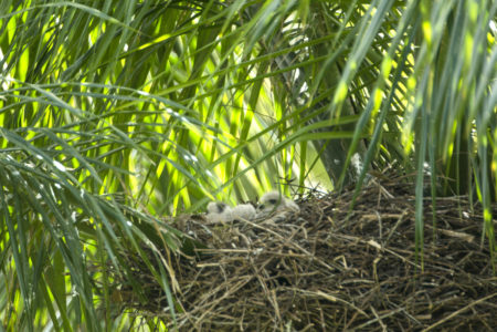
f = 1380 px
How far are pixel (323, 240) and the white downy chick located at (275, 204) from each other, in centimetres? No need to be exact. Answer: That's roughly 51cm.
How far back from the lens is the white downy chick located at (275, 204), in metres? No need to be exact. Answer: Roughly 3.00m.
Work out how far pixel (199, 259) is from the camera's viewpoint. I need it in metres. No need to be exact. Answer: Looks like 2.60m.
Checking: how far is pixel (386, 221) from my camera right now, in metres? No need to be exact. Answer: Close to 2.51m.
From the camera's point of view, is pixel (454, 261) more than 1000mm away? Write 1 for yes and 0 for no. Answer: 1
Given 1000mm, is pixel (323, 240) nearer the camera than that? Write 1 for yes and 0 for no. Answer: 0
